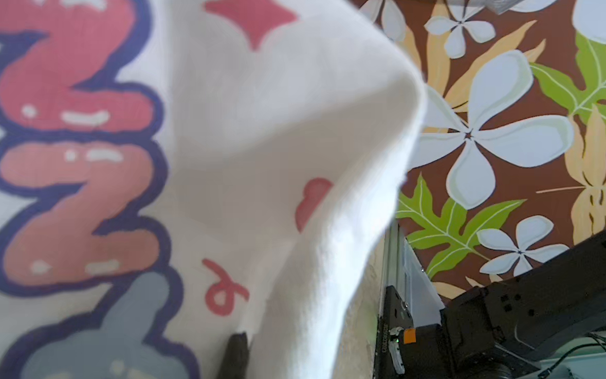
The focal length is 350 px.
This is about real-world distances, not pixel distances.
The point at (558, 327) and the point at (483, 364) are 8.5 cm apart.
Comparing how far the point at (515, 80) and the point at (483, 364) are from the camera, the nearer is the point at (483, 364).
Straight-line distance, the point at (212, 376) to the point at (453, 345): 41.6 cm.
